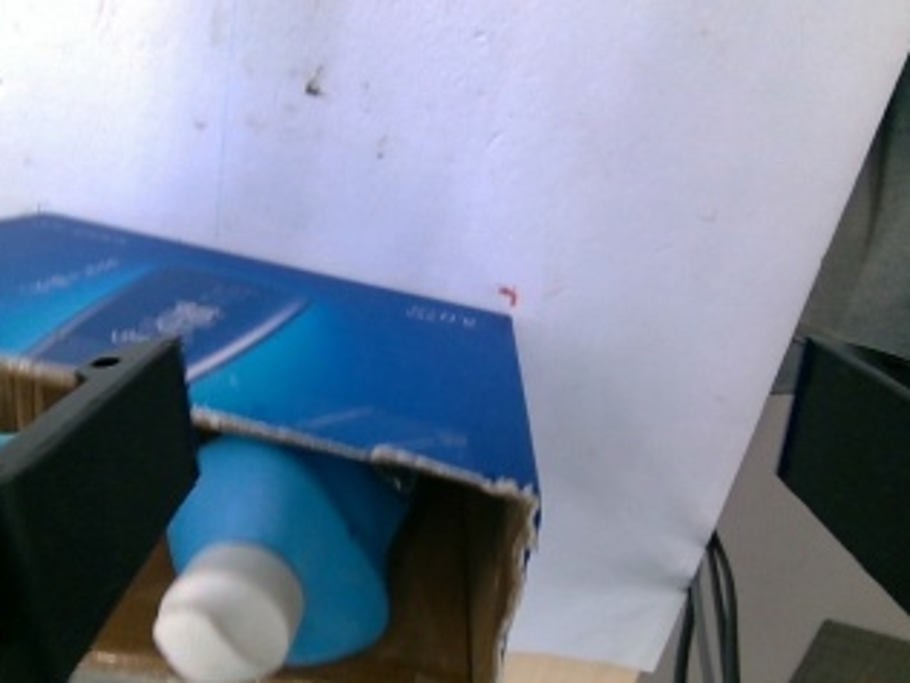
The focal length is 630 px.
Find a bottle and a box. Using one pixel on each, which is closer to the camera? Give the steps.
Bottle: at (289, 514), depth: about 16.7 cm
Box: at (367, 373), depth: about 21.1 cm
Compare the depths: 16.7 < 21.1
Answer: bottle
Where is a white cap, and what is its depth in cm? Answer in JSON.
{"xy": [231, 612], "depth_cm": 14.5}
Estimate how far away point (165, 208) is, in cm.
31.5
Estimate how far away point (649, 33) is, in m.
0.28
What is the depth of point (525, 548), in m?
0.17
